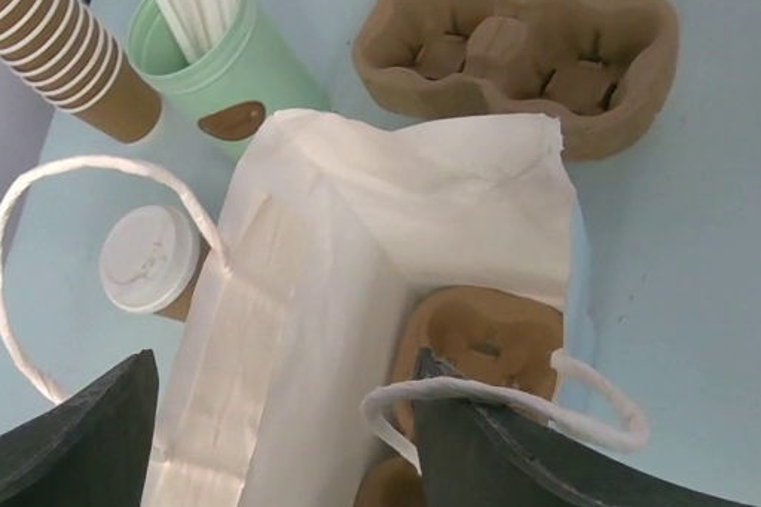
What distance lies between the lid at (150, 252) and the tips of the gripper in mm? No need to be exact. About 355 mm.
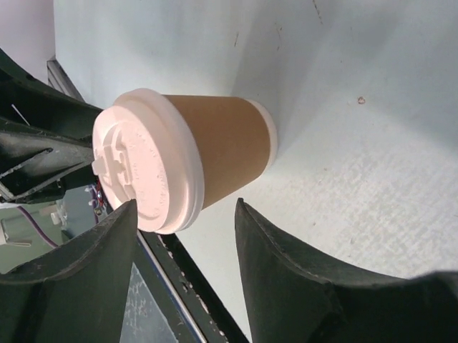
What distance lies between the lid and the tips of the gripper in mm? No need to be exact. About 33 mm.
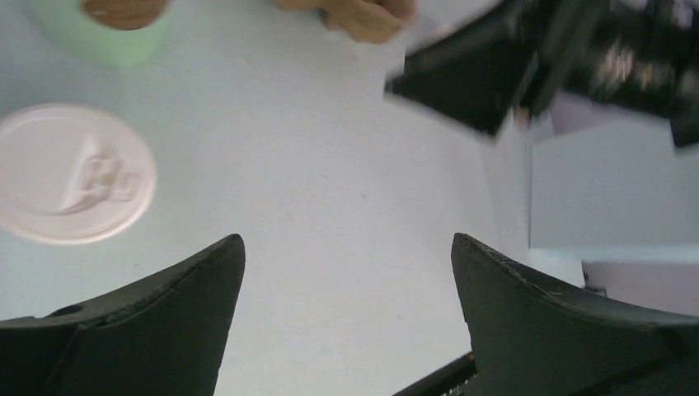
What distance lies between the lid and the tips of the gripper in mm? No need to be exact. About 184 mm.
